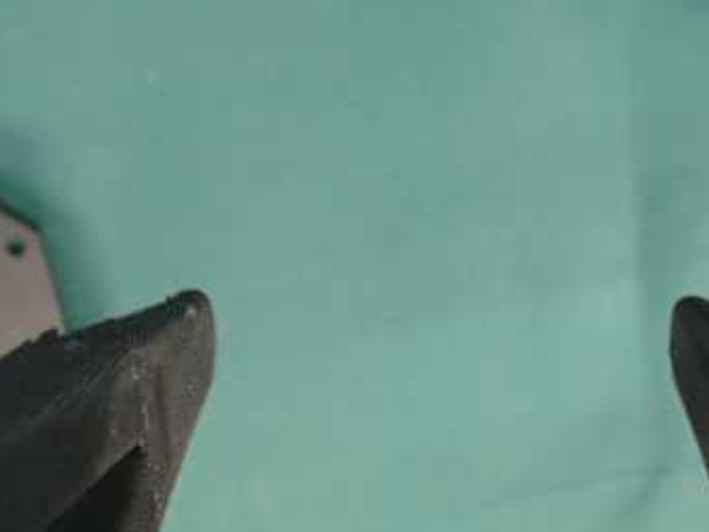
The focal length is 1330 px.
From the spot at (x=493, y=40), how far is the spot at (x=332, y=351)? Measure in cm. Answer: approx. 11.3 cm
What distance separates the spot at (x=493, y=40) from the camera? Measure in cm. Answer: approx. 40.4 cm
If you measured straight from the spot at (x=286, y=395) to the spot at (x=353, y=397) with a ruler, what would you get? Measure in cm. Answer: approx. 2.2 cm
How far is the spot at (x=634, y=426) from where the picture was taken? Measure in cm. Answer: approx. 46.5 cm
